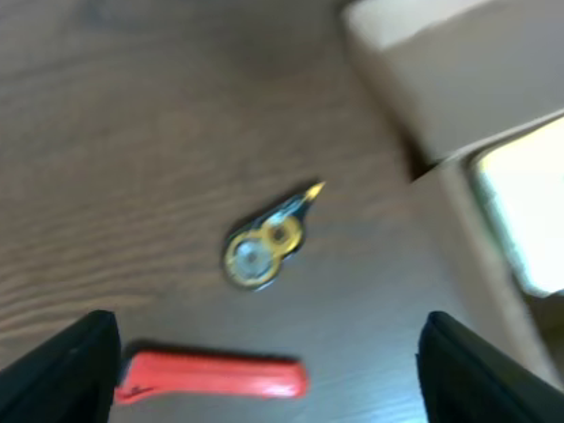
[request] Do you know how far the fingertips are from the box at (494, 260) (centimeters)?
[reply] 17.4 centimeters
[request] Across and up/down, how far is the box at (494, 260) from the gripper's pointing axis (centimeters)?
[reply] 11.7 centimeters to the right / 6.3 centimeters down
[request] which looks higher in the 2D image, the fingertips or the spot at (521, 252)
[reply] the spot at (521, 252)
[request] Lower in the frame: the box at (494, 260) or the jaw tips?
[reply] the jaw tips
